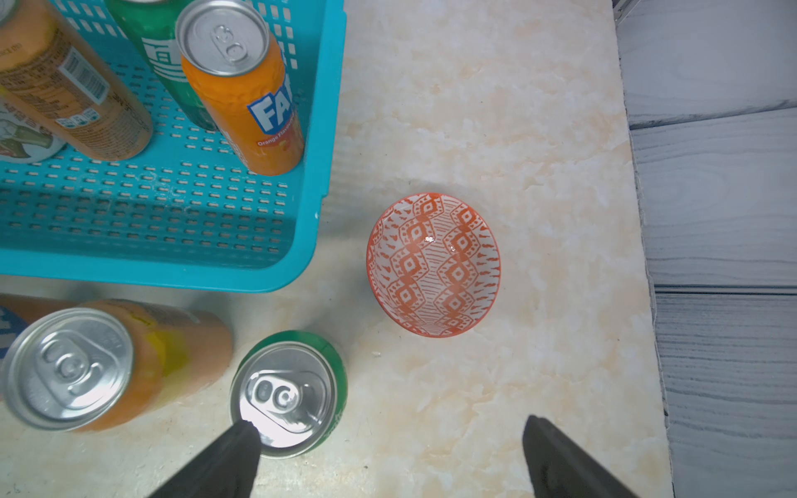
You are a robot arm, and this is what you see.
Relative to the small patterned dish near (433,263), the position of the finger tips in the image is lower.
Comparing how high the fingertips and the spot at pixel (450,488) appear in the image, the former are higher.
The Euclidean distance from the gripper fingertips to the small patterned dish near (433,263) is 19.4 cm.
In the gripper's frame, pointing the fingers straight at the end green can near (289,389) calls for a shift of 5.6 cm to the left and 3.3 cm down.
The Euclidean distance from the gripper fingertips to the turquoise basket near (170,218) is 27.9 cm.
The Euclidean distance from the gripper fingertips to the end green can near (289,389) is 7.7 cm.
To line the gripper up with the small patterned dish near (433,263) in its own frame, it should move 3.8 cm to the right and 3.6 cm down.
